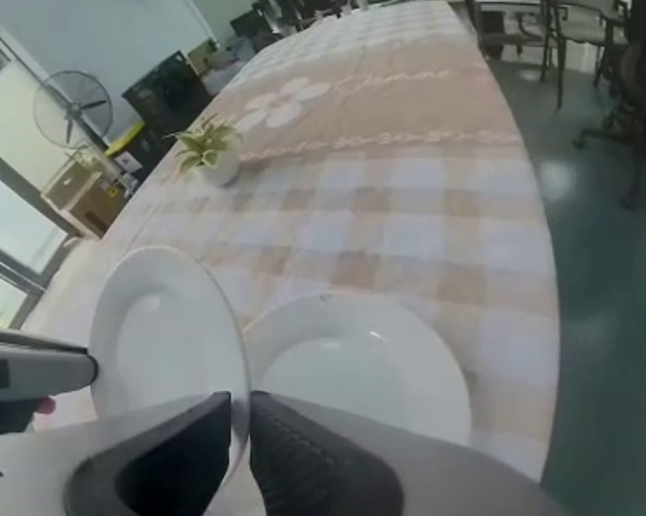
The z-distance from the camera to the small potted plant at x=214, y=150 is 26 cm.
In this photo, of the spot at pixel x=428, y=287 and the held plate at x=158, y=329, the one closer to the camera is the held plate at x=158, y=329.
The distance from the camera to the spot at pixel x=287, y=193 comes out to 27 cm.
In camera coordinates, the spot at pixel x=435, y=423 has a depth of 13 cm.
